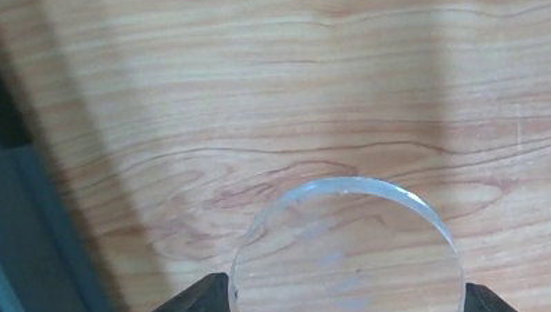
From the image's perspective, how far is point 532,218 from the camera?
20.0cm

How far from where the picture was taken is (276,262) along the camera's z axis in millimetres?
213

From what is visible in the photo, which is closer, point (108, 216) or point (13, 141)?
point (13, 141)

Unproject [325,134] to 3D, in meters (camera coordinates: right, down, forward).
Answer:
(0.018, -0.007, 0.208)

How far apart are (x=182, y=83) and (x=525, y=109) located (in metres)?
0.117

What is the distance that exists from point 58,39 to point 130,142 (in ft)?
0.134

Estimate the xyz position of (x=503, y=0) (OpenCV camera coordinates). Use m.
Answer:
(0.074, -0.050, 0.188)

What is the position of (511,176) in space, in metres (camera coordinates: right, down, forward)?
(0.083, 0.007, 0.198)

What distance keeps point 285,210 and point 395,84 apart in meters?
0.058

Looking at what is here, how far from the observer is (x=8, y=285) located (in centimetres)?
18.4

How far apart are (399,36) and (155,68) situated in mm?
84

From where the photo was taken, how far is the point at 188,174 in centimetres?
22.0

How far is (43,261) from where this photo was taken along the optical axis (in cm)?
20.0

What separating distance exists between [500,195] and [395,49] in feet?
0.206

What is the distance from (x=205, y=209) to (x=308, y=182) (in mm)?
40

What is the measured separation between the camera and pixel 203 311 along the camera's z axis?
120 mm

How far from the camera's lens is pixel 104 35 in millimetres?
215

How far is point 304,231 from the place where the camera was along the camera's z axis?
0.685ft

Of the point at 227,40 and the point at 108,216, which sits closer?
the point at 227,40

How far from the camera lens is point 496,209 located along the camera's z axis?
0.661 ft
